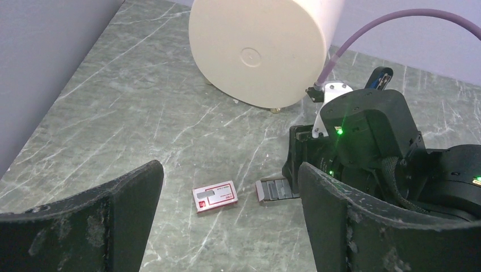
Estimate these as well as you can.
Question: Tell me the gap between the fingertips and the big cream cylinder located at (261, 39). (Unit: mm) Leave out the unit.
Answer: 272

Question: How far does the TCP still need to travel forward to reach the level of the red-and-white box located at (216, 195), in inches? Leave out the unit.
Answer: 3.8

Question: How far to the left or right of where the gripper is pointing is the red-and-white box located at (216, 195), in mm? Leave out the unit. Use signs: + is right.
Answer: -33

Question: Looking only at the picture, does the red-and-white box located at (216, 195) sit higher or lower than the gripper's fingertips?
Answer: lower

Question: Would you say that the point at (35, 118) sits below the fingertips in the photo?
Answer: no

